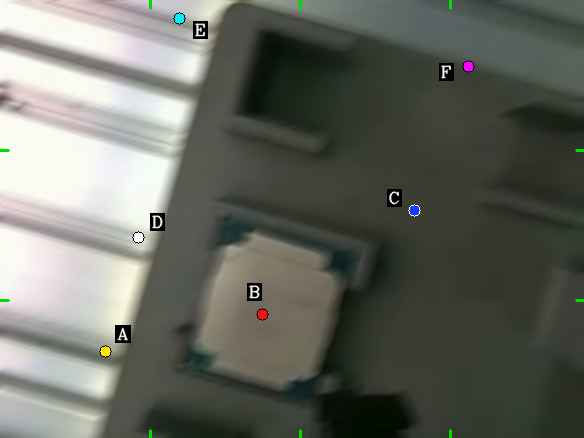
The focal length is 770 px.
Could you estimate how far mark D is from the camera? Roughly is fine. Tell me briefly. Mark D sits about 0.28 m away.
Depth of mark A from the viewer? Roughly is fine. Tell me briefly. 0.29 m from the camera.
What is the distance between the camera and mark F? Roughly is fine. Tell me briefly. Estimated at 0.27 m.
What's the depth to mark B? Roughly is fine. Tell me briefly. I'd say 0.26 m.
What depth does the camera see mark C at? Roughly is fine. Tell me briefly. I'd say 0.28 m.
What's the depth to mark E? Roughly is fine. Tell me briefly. It's roughly 0.28 m from the lens.
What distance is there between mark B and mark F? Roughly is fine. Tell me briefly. About 0.11 m.
